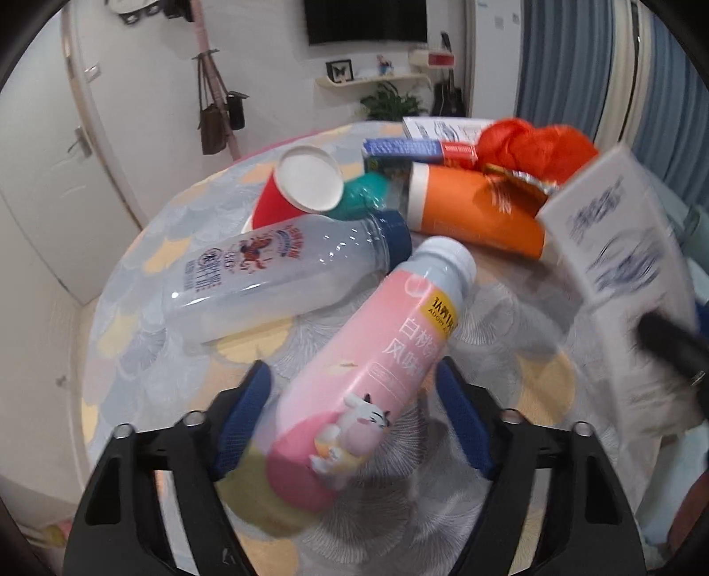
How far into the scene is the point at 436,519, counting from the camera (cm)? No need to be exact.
10 centimeters
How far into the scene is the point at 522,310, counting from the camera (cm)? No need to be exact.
16 centimeters
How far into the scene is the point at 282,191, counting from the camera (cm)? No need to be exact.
16 centimeters
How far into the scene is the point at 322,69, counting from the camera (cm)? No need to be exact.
133 centimeters
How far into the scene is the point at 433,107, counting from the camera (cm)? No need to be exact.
203 centimeters
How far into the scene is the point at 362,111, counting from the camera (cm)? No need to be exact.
172 centimeters
